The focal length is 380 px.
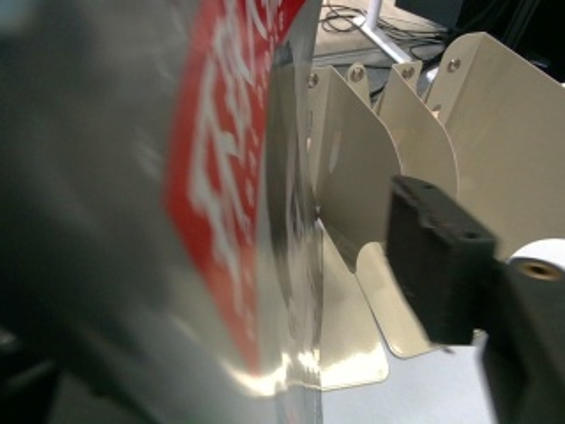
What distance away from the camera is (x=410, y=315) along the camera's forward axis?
0.296 metres

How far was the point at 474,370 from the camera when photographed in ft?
0.890

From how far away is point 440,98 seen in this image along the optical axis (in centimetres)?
28.1

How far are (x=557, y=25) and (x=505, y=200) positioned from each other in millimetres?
1632

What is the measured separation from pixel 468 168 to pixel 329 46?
1838mm

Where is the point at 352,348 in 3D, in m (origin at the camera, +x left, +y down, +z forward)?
(-0.051, 0.100, 0.278)

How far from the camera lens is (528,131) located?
0.228 metres

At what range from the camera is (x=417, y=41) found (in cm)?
198.4

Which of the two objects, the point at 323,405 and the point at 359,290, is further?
the point at 359,290

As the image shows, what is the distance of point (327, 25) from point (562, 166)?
2124 millimetres

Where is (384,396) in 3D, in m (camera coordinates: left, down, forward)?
(-0.069, 0.125, 0.258)

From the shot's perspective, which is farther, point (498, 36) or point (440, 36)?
point (440, 36)

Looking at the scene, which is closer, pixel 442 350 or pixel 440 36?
pixel 442 350

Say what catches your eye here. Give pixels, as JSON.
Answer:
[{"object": "glossy red-and-white cover", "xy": [239, 177]}]

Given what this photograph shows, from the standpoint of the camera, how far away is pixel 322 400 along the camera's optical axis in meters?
0.256

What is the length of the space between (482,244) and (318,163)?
224 mm

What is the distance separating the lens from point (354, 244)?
0.298 metres

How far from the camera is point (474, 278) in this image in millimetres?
78
